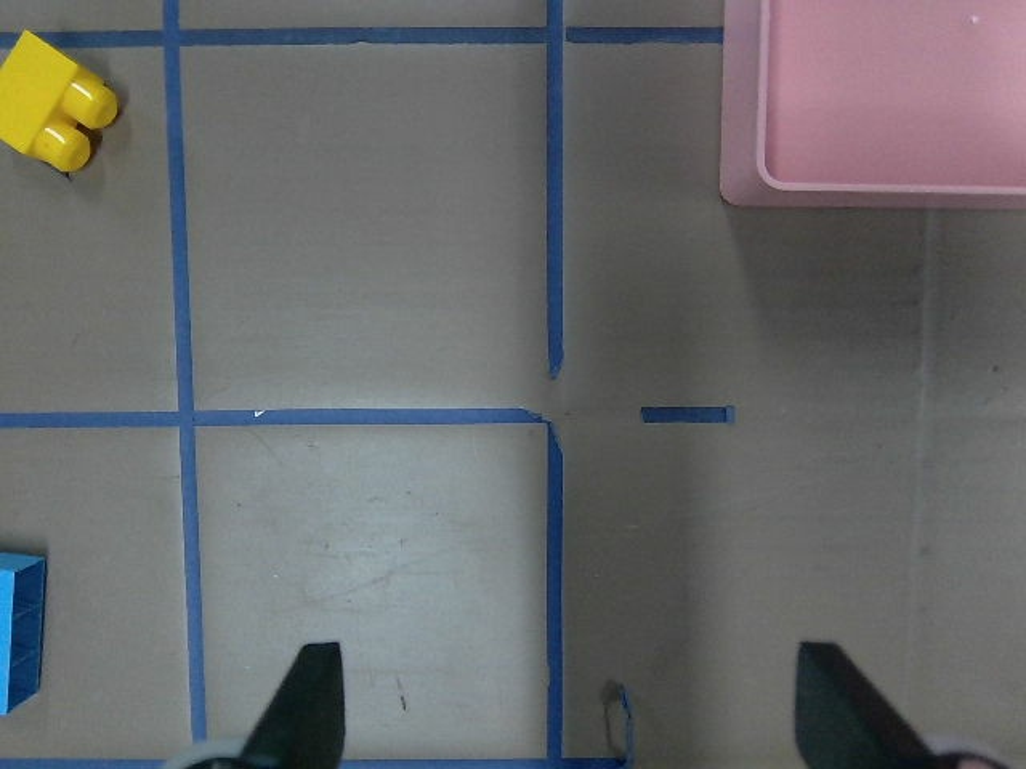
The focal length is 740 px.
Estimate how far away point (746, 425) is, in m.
0.485
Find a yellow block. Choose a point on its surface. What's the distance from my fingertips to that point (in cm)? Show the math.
Where the fingertips would meet: pixel (574, 654), depth ~ 16.0 cm
Yellow block: pixel (52, 95), depth ~ 43.8 cm
Forward = object depth - fingertip depth = 43.8 - 16.0 = 27.8 cm
Right of the fingertips ~ -28.8 cm
Down from the fingertips ~ -23.1 cm
Total distance = sqrt(forward**2 + right**2 + down**2) = sqrt(27.8**2 + (-28.8)**2 + (-23.1)**2) = 46.2 cm
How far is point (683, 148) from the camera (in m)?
0.469
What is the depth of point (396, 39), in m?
0.465
